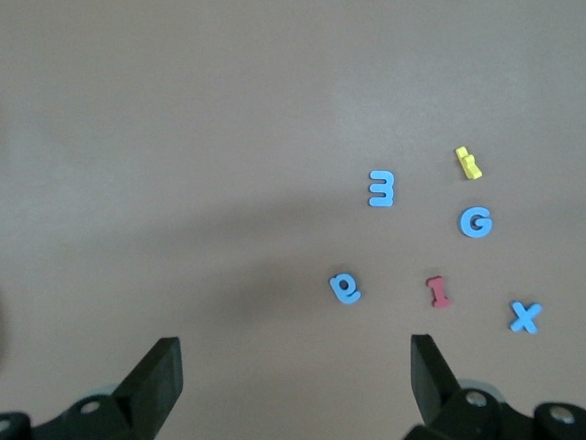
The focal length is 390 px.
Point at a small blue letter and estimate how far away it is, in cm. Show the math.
Location: (348, 295)
Edges: (338, 274), (352, 302)
Size in pixels = √((352 − 338)² + (302 − 274)²) = 31 px
True size ≈ 3.3 cm
Depth = focal length × true size ÷ size in pixels = 390 × 3.3 ÷ 31 = 41.5 cm
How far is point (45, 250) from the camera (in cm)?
42.7
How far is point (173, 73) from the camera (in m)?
0.40
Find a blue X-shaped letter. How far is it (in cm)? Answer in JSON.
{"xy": [525, 316], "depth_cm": 40.3}
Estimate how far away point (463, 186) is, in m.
0.40
